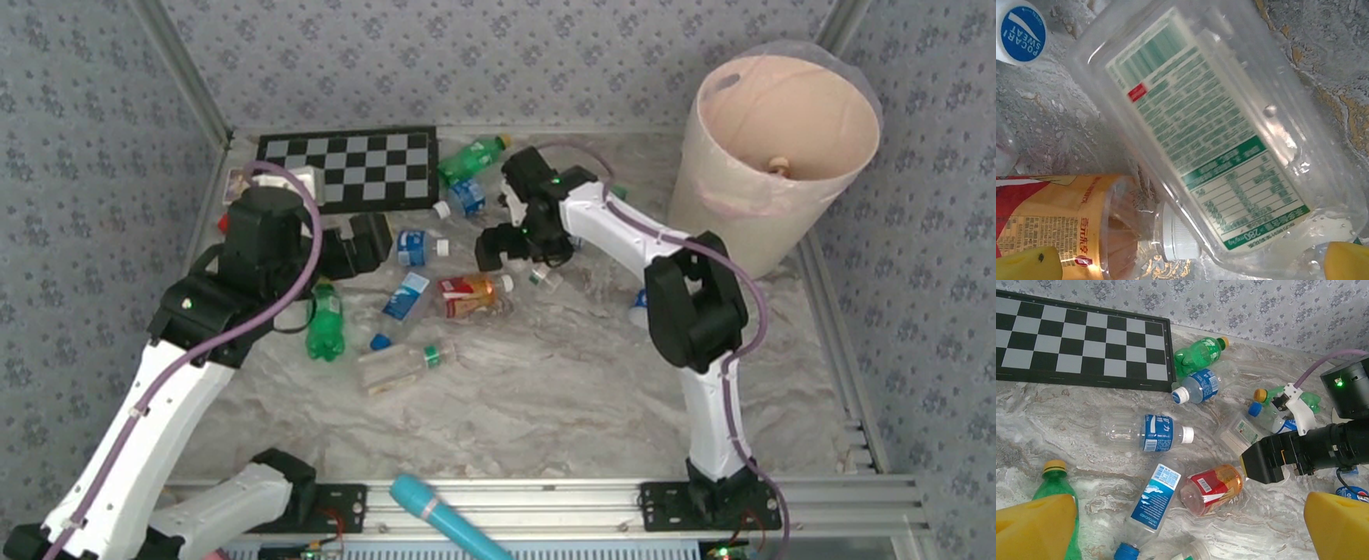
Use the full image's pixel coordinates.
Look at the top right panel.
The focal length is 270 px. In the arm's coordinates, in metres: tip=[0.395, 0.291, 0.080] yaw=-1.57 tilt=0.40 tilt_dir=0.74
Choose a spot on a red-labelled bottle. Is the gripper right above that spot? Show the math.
Red-labelled bottle: pixel (1052, 223)
Going straight down, the gripper lands at: (1221, 202)
Gap right in the picture ≈ -0.066 m
Gap up in the picture ≈ 0.003 m
Picture right, in the arm's axes = (cos(yaw), sin(yaw)) = (cos(-1.57), sin(-1.57)) = (0.001, -1.000)
Picture up, in the arm's axes = (-sin(yaw), cos(yaw)) = (1.000, 0.001)
Move = gap right · picture right + gap up · picture up = -0.066 · (0.001, -1.000) + 0.003 · (1.000, 0.001) = (0.003, 0.066) m
Target = tip + move = (0.395, 0.291) + (0.003, 0.066) = (0.398, 0.357) m
Distance to move = √(0.003² + 0.066²) = 0.066 m
Lined up (within 0.02 m)? 0.066 ≥ 0.02, so no
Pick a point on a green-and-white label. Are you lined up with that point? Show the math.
Green-and-white label: pixel (1210, 141)
Going straight down, the gripper lands at: (1221, 202)
Gap right in the picture ≈ 0.006 m, ignoring height (the point only appears left of the landing spot because of the viewpoint)
Gap up in the picture ≈ 0.041 m
Picture right, in the arm's axes = (cos(yaw), sin(yaw)) = (cos(-1.57), sin(-1.57)) = (0.001, -1.000)
Picture up, in the arm's axes = (-sin(yaw), cos(yaw)) = (1.000, 0.001)
Move = gap right · picture right + gap up · picture up = 0.006 · (0.001, -1.000) + 0.041 · (1.000, 0.001) = (0.041, -0.006) m
Target = tip + move = (0.395, 0.291) + (0.041, -0.006) = (0.436, 0.285) m
Distance to move = √(0.041² + (-0.006)²) = 0.041 m
Lined up (within 0.02 m)? 0.041 ≥ 0.02, so no
